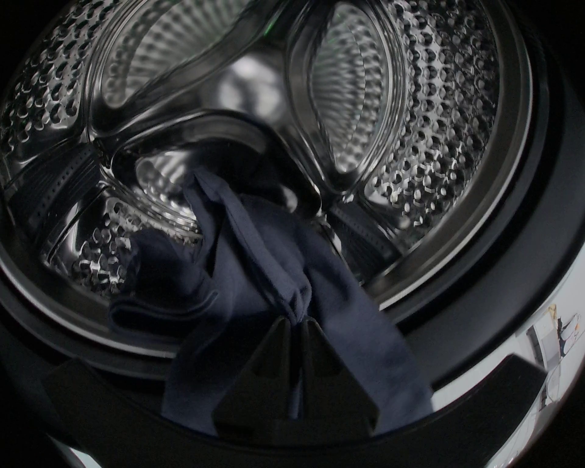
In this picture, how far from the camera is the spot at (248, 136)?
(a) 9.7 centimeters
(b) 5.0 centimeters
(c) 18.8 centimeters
c

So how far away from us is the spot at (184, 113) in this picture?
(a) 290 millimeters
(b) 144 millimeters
b

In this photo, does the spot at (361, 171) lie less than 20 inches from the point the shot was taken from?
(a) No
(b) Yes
b

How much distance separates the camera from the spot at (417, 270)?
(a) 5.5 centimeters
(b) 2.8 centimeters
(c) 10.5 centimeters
c

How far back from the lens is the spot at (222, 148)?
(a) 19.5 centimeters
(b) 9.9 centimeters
a

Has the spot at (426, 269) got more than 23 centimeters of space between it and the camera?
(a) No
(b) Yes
a

